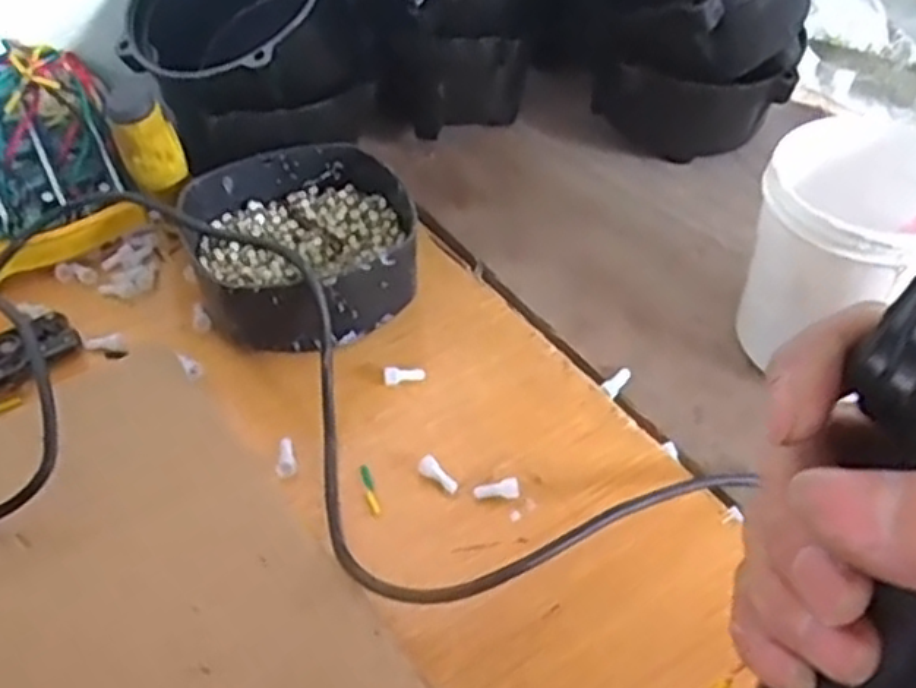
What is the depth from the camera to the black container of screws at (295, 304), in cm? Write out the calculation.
Opposite edges: (181, 238), (416, 238)
True span across the view ≈ 12.8 cm
Span in the image = 416 − 181 = 235 px
Focal length ≈ 920 px
Depth = focal length × true span ÷ span in the image = 920 × 12.8 ÷ 235 = 50.1 cm
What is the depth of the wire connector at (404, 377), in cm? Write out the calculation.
Opposite edges: (383, 376), (426, 376)
True span across the view ≈ 2.2 cm
Span in the image = 426 − 383 = 43 px
Depth = focal length × true span ÷ span in the image = 920 × 2.2 ÷ 43 = 47.1 cm
